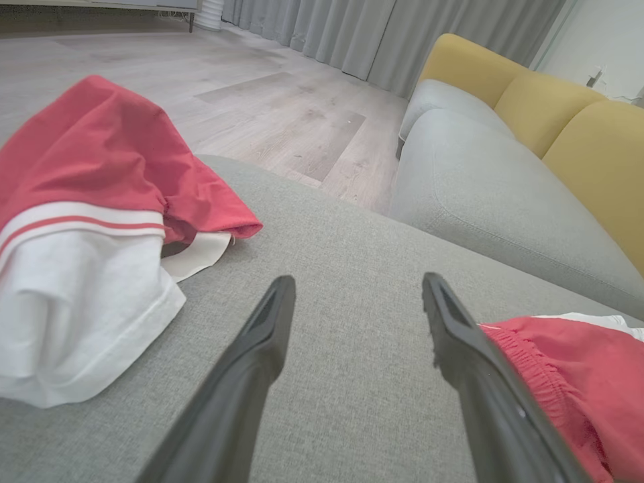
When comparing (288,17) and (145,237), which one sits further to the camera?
(288,17)

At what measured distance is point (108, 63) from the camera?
161.1 centimetres

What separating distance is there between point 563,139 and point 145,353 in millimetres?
1696

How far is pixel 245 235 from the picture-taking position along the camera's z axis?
0.949ft

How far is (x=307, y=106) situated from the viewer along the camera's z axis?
6.746 feet

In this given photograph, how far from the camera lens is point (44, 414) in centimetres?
17.0

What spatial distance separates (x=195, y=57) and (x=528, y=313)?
240.0 cm

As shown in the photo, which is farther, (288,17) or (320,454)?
(288,17)

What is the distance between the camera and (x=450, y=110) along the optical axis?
1.529m

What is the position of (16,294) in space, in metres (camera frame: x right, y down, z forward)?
(-0.131, 0.023, 0.148)

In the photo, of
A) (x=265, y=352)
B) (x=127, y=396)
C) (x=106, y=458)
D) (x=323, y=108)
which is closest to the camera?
(x=265, y=352)

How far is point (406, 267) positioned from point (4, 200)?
310 mm

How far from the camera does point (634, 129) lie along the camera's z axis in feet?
3.130

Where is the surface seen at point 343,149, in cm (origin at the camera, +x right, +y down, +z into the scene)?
(10.9, -46.3, 167.8)

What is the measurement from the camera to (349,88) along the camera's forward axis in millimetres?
2900

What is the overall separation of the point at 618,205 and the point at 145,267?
1.203 metres

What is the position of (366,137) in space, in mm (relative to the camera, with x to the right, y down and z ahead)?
(266, -614, 1951)

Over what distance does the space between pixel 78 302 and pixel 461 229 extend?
23.39 inches

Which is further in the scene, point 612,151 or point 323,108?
point 323,108

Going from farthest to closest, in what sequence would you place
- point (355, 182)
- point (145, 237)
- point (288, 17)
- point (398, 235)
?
point (288, 17) → point (355, 182) → point (398, 235) → point (145, 237)

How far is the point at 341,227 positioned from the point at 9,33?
2080 millimetres

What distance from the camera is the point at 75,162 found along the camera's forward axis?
0.631 ft

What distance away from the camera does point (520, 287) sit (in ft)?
1.270
